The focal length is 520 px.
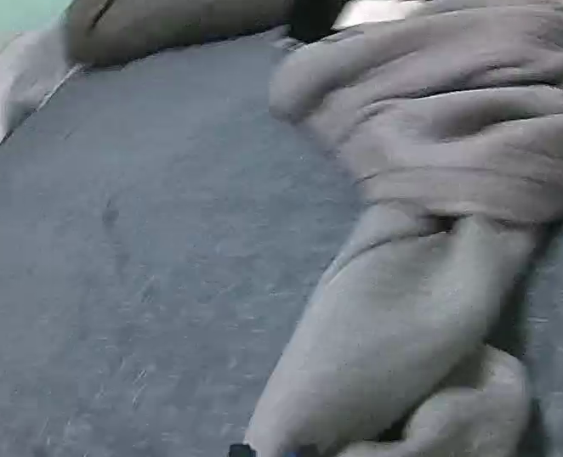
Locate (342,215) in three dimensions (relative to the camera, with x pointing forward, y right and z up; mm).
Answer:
(406, 47, 11)

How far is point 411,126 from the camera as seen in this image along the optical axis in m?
0.345

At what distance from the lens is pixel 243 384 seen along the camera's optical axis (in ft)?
1.025

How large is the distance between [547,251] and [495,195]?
5.5 cm

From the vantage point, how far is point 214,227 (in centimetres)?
46.1

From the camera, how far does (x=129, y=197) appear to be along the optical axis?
0.577 metres

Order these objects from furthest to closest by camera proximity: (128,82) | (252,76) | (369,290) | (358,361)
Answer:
1. (128,82)
2. (252,76)
3. (369,290)
4. (358,361)

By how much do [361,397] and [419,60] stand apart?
0.931 ft

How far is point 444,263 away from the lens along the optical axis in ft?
0.856

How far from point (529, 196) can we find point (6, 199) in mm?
770

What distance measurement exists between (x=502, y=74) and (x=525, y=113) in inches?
1.42

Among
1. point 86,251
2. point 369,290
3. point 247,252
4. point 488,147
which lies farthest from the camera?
point 86,251

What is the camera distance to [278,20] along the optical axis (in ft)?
2.744

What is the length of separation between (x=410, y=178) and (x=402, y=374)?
5.69 inches

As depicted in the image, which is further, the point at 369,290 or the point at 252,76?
the point at 252,76

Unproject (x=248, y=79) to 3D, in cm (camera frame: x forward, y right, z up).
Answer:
(72.4, -4.5, 21.3)

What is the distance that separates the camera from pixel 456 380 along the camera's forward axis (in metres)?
0.216

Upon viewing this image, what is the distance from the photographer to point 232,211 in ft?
1.539

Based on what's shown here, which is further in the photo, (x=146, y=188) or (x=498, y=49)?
(x=146, y=188)

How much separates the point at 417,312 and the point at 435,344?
0.73 inches

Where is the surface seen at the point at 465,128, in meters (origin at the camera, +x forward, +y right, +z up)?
(0.327, 0.119, 0.069)

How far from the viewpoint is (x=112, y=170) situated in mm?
662

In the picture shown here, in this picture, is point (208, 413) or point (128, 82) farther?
point (128, 82)
